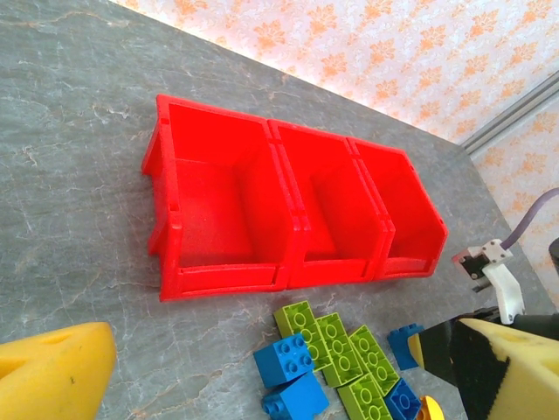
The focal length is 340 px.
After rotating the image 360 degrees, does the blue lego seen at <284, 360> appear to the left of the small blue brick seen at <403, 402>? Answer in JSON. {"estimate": "yes"}
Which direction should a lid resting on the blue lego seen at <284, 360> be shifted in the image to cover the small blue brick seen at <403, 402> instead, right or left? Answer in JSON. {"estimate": "right"}
